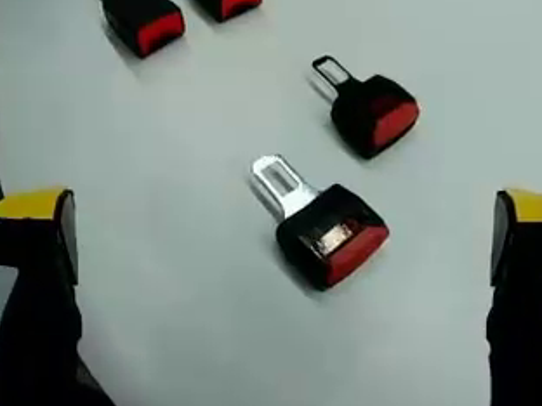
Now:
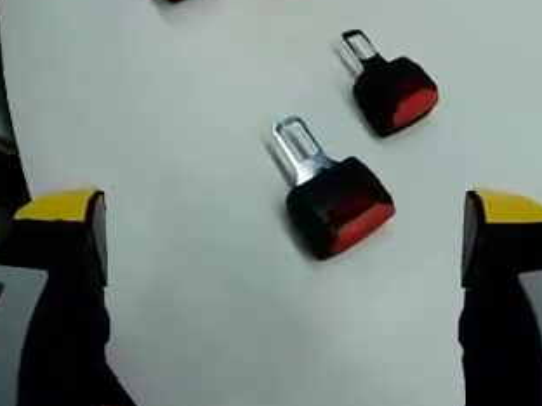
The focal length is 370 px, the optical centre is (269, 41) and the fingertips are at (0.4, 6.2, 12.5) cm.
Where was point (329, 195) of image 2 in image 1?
[318, 225]
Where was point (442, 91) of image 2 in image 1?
[420, 103]
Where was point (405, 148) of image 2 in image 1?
[392, 166]
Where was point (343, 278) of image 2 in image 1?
[345, 306]
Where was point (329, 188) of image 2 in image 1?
[317, 218]
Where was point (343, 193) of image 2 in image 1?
[332, 221]
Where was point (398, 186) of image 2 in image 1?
[388, 207]
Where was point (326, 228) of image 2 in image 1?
[320, 258]
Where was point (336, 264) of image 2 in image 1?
[336, 293]
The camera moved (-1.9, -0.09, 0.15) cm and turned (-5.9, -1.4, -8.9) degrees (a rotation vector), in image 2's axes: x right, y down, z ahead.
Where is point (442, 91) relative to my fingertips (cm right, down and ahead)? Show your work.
In image 1: (420, 103)
Lens distortion: too large to triangulate
Estimated depth ≈ 30.1 cm
Right of the camera ≈ 15.3 cm
Down from the camera ≈ 4.4 cm
Offset = (right, down, depth) − fingertips = (15.3, 4.4, 30.1) − (0.4, 6.2, 12.5) = (14.9, -1.8, 17.6) cm
Is that point where the fingertips would close? no
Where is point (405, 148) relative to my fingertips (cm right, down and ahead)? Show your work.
In image 1: (392, 166)
Lens distortion: too large to triangulate
Estimated depth ≈ 25.7 cm
Right of the camera ≈ 10.3 cm
Down from the camera ≈ 8.0 cm
Offset = (right, down, depth) − fingertips = (10.3, 8.0, 25.7) − (0.4, 6.2, 12.5) = (9.9, 1.8, 13.2) cm
Is that point where the fingertips would close? no
